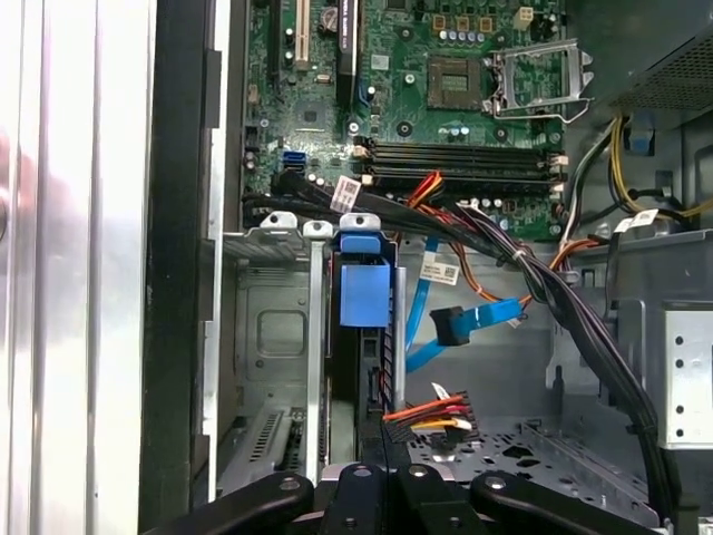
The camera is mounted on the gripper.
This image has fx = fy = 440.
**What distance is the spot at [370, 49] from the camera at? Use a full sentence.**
The camera sees the spot at [370, 49] at a depth of 33.7 cm.

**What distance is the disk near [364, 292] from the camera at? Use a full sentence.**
The camera sees the disk near [364, 292] at a depth of 18.8 cm.

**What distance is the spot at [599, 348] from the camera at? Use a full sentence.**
The camera sees the spot at [599, 348] at a depth of 22.7 cm.

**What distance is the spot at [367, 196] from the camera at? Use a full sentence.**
The camera sees the spot at [367, 196] at a depth of 25.8 cm.

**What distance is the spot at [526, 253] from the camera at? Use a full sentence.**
The camera sees the spot at [526, 253] at a depth of 27.6 cm.

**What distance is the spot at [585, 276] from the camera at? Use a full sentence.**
The camera sees the spot at [585, 276] at a depth of 31.0 cm.

